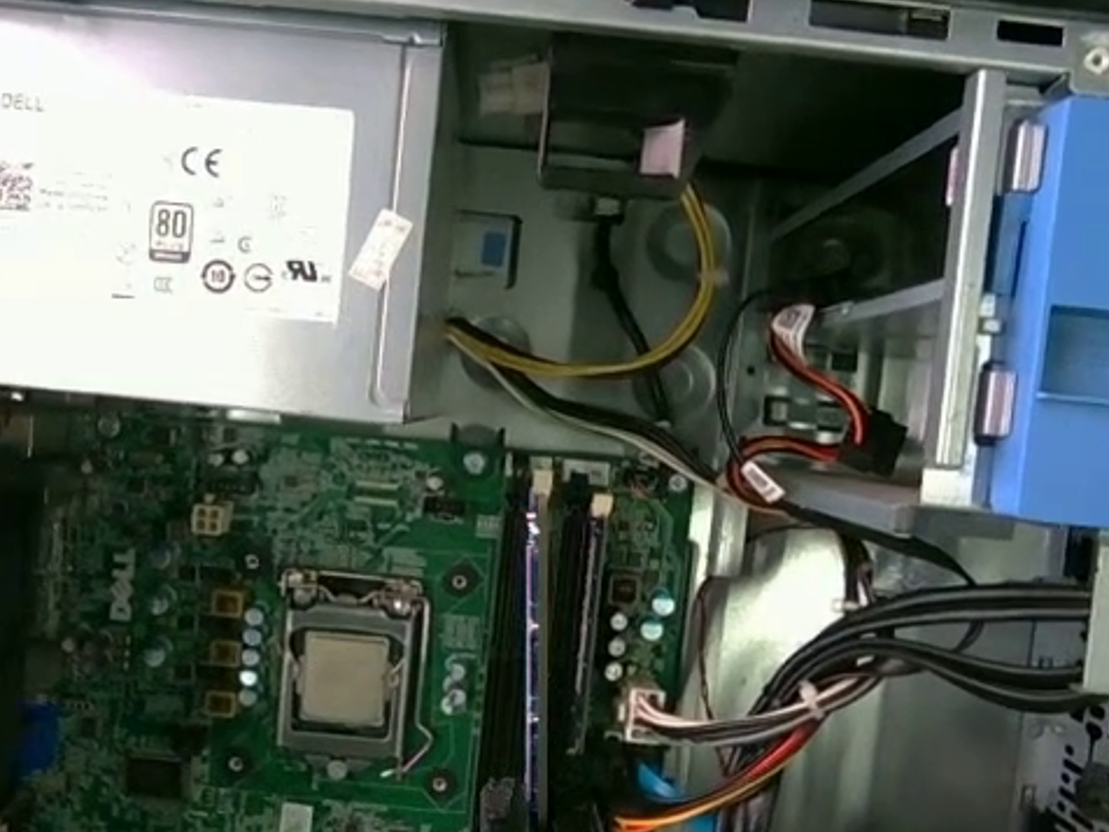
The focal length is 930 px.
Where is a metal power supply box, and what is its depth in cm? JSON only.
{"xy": [119, 201], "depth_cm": 18.6}
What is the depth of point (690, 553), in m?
0.34
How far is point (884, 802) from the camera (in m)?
0.36
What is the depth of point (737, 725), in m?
0.28
